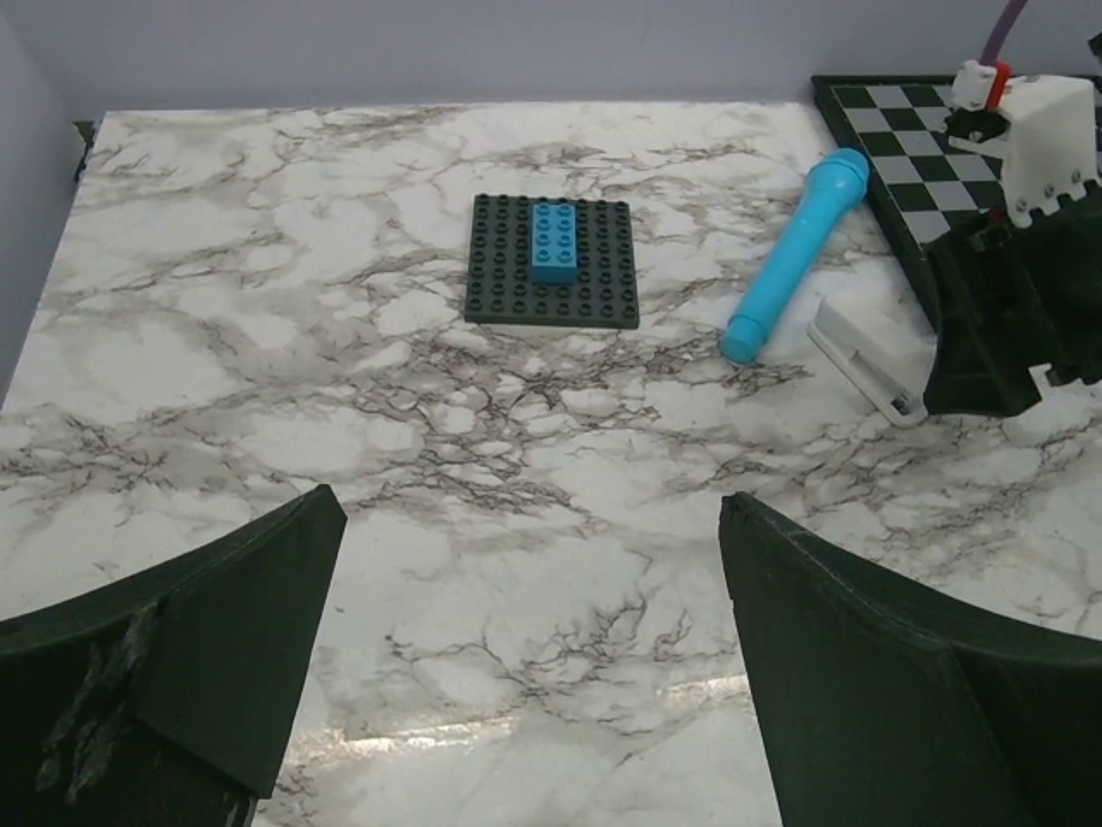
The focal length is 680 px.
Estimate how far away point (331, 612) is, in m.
0.38
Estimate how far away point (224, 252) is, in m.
0.51
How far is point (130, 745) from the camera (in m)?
0.08
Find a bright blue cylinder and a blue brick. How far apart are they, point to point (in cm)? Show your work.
Bright blue cylinder: at (835, 185), depth ≈ 54.1 cm
Blue brick: at (553, 219), depth ≈ 51.1 cm
Gap across the image ≈ 23.1 cm
Depth gap = 54.1 - 51.1 = 3.0 cm
Total distance = √(gap across the image² + depth gap²) = √(23.1² + 3.0²) = 23.3 cm
